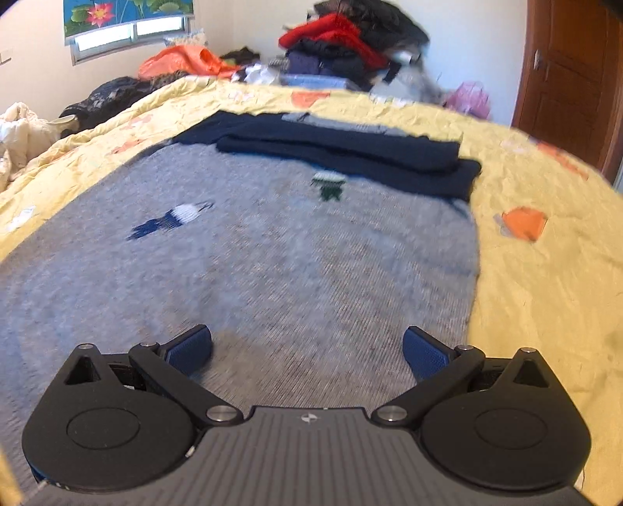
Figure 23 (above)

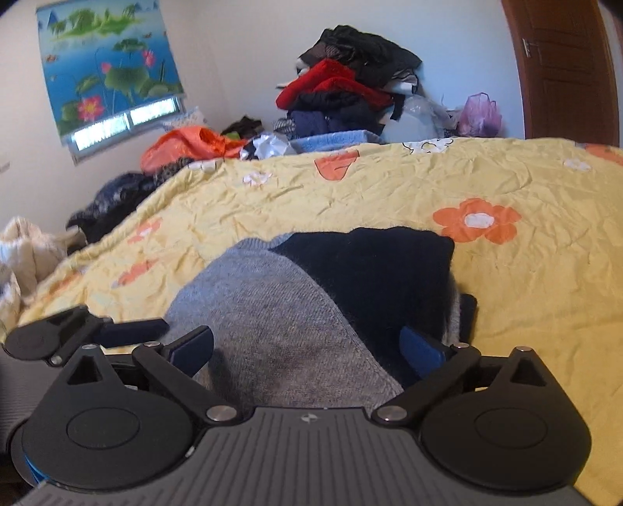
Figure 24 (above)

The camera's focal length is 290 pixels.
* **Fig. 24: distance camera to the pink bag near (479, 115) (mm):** 1415
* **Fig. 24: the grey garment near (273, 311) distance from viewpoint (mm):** 163
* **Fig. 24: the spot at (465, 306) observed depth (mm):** 155
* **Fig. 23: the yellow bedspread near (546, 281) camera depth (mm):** 170
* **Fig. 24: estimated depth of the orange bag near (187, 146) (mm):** 901
